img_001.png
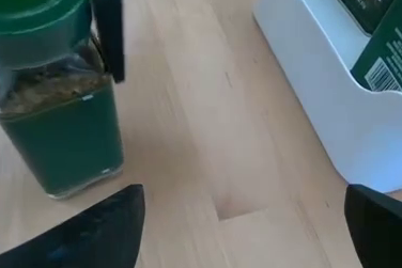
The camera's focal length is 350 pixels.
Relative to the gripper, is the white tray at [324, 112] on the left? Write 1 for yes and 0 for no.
0
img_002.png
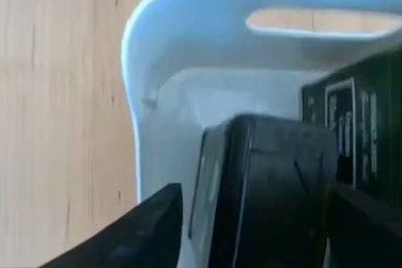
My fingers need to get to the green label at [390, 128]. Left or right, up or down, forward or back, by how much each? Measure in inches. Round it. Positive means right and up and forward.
[2, 1, 0]
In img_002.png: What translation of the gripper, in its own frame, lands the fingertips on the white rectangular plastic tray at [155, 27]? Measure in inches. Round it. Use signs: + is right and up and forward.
[-1, 2, 1]
